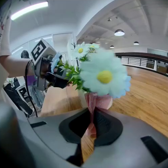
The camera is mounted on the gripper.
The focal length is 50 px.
est. distance the point at column 128, row 99 to the pink cloth at column 92, row 107 (centimetres): 15.3
d(the point at column 92, row 101, the point at column 60, row 77) (centimetres): 10.8
farther object (the pink cloth at column 92, row 107 | the point at column 128, row 99): point at column 128, row 99
the point at column 92, row 101 z distance from camera (centimetres): 9.3
range to the point at column 78, row 63 (centimetres): 228.9
